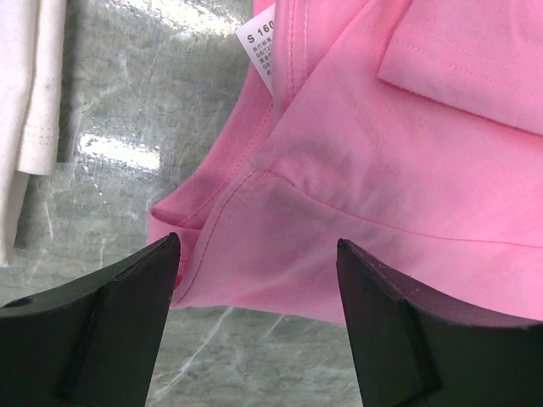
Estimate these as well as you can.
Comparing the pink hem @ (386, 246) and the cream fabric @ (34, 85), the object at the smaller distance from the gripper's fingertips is the pink hem.
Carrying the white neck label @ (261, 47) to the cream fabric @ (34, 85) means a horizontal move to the left in the frame.
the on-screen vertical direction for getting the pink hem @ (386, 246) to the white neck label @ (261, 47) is up
